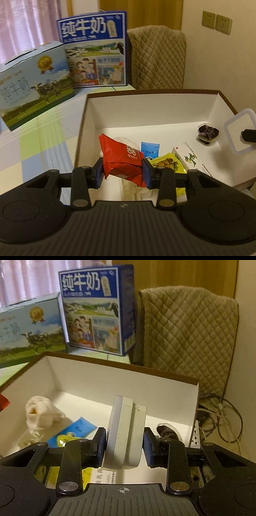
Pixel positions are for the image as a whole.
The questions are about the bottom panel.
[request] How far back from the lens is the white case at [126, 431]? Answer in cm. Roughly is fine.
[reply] 12 cm, roughly.
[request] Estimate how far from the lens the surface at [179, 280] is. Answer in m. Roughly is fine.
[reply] The depth is 0.59 m.
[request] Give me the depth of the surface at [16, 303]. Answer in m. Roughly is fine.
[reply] Approximately 0.51 m.
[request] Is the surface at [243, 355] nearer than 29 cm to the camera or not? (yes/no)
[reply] no
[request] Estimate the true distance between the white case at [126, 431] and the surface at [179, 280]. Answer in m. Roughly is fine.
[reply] It comes to 0.66 m.
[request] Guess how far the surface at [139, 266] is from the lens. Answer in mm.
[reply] The depth is 551 mm.
